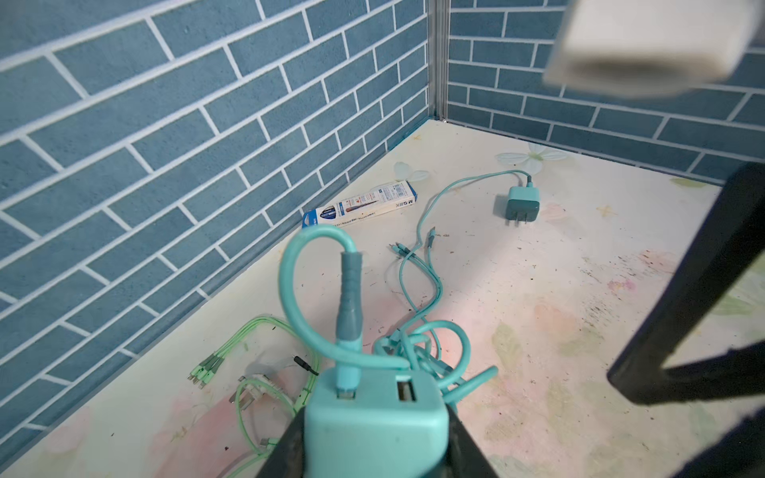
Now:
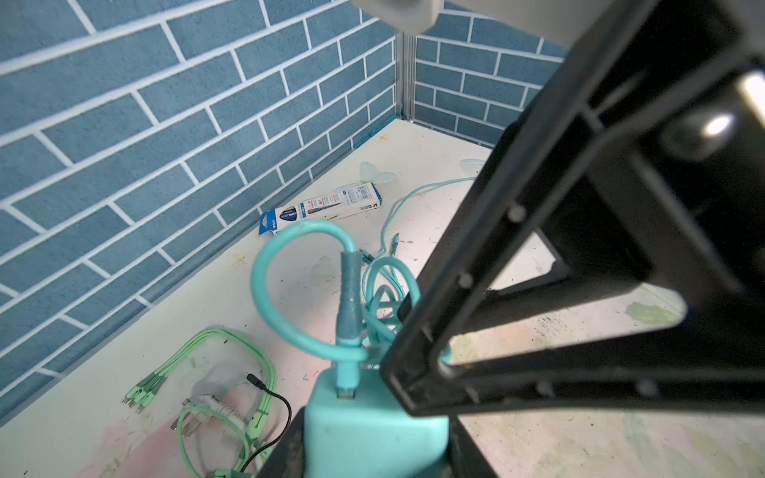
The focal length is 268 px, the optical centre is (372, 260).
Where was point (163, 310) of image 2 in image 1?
[219, 301]
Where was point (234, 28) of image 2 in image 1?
[282, 45]
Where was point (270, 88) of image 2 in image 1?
[312, 97]
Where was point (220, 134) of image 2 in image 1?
[269, 141]
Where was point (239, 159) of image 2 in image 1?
[285, 163]
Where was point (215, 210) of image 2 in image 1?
[263, 211]
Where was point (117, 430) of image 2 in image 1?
[183, 403]
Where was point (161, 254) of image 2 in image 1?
[218, 251]
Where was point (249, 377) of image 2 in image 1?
[296, 359]
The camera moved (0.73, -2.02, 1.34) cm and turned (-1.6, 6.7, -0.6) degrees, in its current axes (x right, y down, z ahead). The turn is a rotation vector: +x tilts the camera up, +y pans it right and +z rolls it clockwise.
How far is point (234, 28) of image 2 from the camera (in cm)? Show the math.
In image 1: (282, 45)
Lens distortion: small, but non-square pixels can throw off triangulation
Estimated depth ≈ 33.4 cm
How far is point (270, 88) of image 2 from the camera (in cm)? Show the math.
In image 1: (312, 97)
Lens distortion: small, but non-square pixels can throw off triangulation
Estimated depth ≈ 40.2 cm
